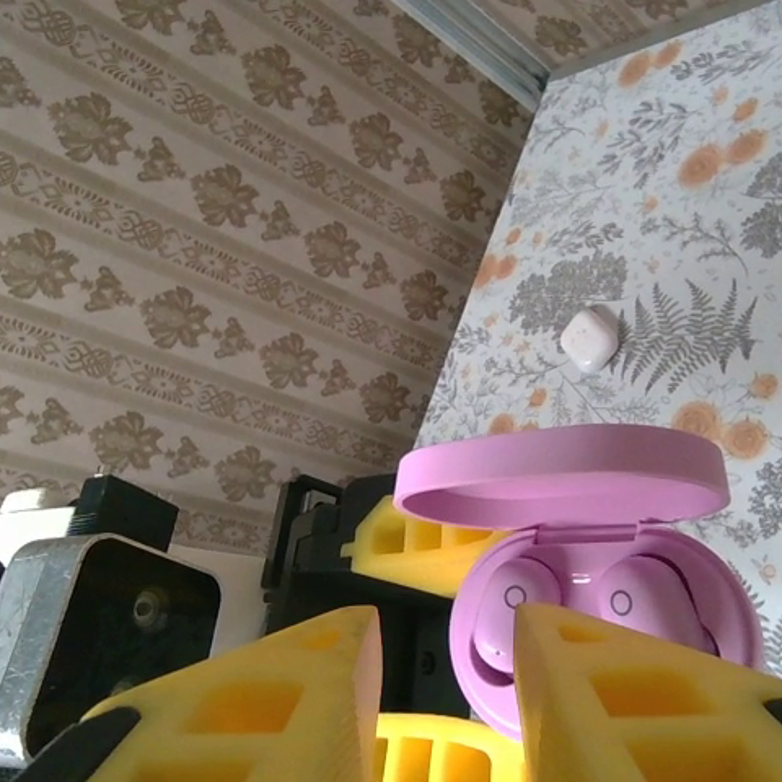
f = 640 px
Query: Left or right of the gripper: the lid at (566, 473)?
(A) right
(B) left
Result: A
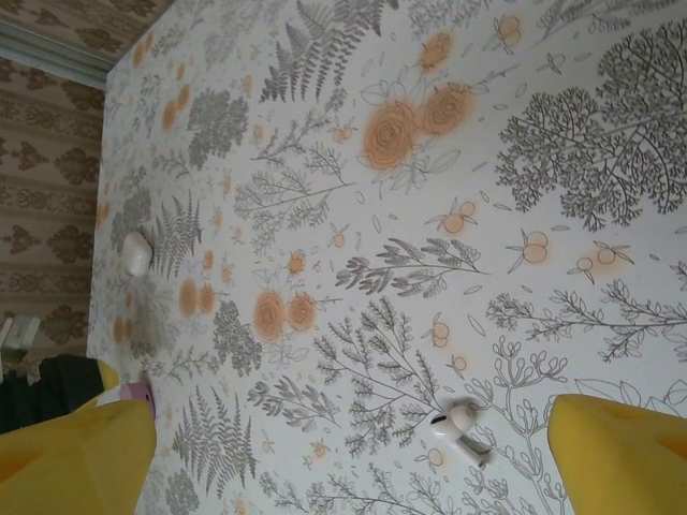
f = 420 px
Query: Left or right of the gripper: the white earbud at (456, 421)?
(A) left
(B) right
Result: B
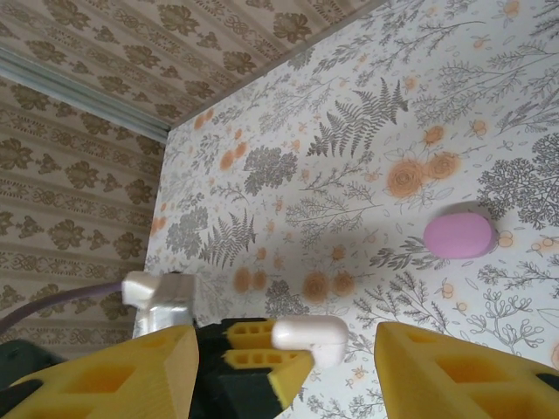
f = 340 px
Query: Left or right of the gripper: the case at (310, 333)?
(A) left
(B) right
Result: B
